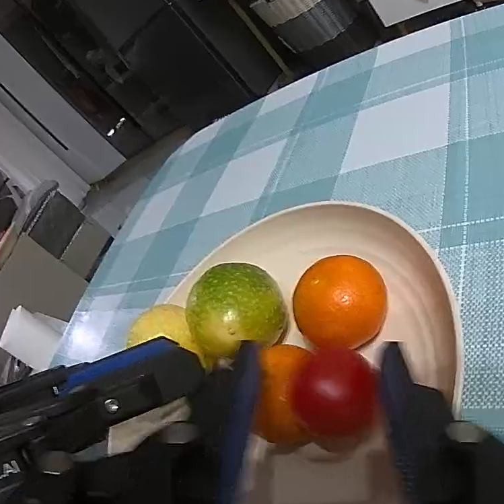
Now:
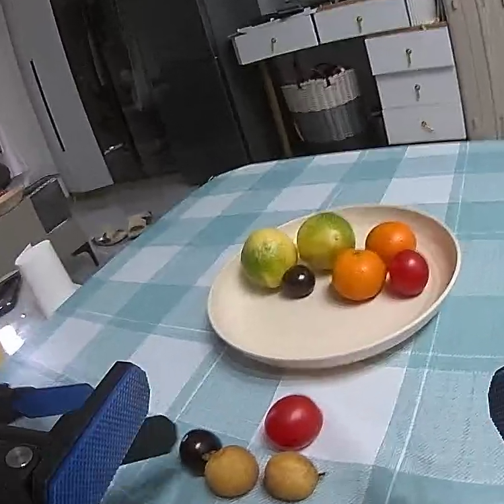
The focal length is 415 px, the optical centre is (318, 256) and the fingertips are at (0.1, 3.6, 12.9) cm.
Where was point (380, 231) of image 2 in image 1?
[311, 287]
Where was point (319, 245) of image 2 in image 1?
[211, 342]
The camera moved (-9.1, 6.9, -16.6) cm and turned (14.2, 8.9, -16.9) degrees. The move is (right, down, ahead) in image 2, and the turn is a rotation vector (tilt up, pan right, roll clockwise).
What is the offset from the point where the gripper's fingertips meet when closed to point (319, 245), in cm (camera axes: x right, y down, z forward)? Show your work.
Match in image 1: (211, 342)
Lens distortion: small
Corrected for the turn = (211, 342) rotated by (-14.2, -8.9, 16.9) degrees = (87, 413)
Disparity in x = 87 - 319 = -232 px
Pixels from centre = 87 - 318 = -231 px
Depth = (focal length * move right - pixels from centre * move ahead) / disparity = (415 * (-9.1) - (-231) * (-16.6)) / (-232) = (-3776.5 - 3834.6) / (-232) = -7611.1 / (-232) = 32.8 cm
Right of the camera = (x - centre x) * depth / focal length = (319 - 318) * 32.8 / 415 = 0.1 cm
Down from the camera = (y - centre y) * depth / focal length = (245 - 256) * 32.8 / 415 = -0.9 cm
From the fingertips = (right, down, depth) - fingertips = (0.1, -0.9, 32.8) - (0.1, 3.6, 12.9) = (0.0, -4.5, 19.9) cm
Between the fingers? no
